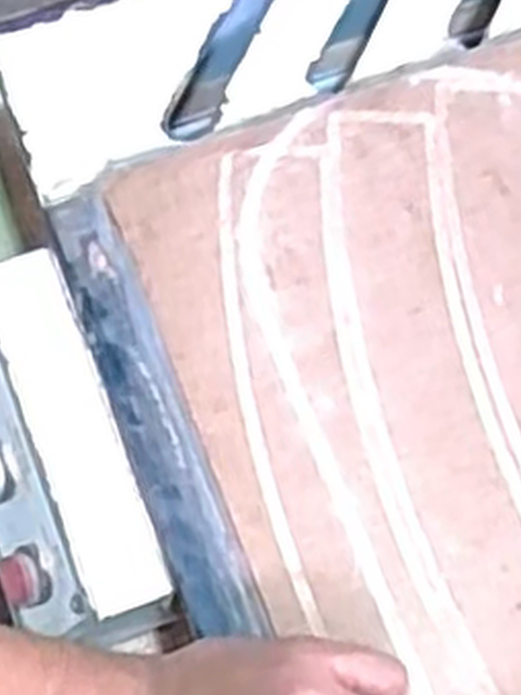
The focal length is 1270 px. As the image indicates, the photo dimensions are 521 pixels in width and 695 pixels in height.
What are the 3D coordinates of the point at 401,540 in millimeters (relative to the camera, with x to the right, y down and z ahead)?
(63, 87, 567)

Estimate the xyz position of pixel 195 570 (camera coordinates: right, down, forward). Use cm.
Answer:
(-2.9, 10.2, 57.9)

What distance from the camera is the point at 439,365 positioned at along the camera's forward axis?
598mm

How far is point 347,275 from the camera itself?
2.015 feet

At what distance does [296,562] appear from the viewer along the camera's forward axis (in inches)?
22.21

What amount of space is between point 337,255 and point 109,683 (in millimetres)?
230

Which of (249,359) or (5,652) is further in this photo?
(249,359)

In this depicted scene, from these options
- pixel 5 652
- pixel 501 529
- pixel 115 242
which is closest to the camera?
pixel 5 652

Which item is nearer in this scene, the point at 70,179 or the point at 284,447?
the point at 284,447

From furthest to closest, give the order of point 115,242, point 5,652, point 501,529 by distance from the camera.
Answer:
1. point 115,242
2. point 501,529
3. point 5,652

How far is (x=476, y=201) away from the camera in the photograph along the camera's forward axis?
0.635m

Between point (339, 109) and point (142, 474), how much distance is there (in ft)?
0.697

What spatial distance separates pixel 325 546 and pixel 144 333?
13.6 centimetres

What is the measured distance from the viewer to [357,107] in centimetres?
65.2

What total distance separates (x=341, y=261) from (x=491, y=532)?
14.9cm

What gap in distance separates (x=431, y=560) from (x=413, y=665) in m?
0.047

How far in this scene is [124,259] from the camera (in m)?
0.624

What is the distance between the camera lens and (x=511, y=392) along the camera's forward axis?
23.32 inches

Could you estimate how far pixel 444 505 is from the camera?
22.56 inches

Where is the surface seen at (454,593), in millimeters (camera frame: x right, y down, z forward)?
(86, 109, 558)

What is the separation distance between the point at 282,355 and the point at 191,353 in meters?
0.042

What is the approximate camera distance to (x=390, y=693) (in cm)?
51.8
